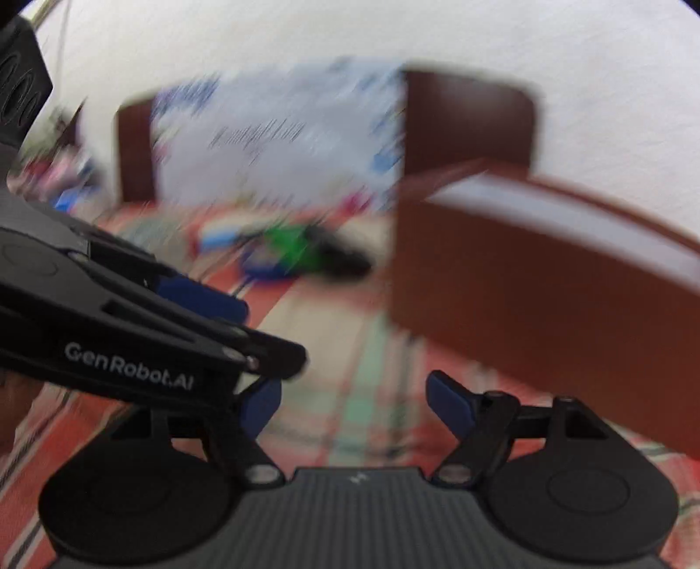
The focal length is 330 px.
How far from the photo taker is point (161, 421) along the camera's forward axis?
0.070 metres

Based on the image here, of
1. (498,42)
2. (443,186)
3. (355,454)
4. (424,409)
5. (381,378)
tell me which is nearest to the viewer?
(355,454)

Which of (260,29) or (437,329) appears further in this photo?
(260,29)

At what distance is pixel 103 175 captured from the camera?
22.30 inches

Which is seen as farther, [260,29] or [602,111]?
[260,29]

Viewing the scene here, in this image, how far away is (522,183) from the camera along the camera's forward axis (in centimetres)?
27.4

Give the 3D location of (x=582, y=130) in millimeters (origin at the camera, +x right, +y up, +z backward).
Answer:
(341, 262, -355)

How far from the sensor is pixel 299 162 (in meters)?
0.464

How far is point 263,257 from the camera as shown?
292 mm

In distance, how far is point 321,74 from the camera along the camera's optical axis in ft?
1.285

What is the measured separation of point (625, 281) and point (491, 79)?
15.55 inches

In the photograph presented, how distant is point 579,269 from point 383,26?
456 millimetres

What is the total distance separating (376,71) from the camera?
1.236ft

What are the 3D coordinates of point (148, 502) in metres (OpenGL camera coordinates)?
(-0.037, -0.035, -0.041)

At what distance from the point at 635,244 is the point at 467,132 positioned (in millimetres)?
275

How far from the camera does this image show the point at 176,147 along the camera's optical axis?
1.596 ft

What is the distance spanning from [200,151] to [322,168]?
0.762 ft

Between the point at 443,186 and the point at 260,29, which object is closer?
the point at 443,186

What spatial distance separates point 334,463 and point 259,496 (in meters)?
0.101

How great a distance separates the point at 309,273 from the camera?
0.302 m

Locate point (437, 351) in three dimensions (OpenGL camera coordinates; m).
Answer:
(0.055, -0.033, -0.217)

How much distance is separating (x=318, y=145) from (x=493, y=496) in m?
0.489

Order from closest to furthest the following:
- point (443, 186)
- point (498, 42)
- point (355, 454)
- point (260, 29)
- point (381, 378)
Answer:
point (355, 454) → point (381, 378) → point (443, 186) → point (498, 42) → point (260, 29)
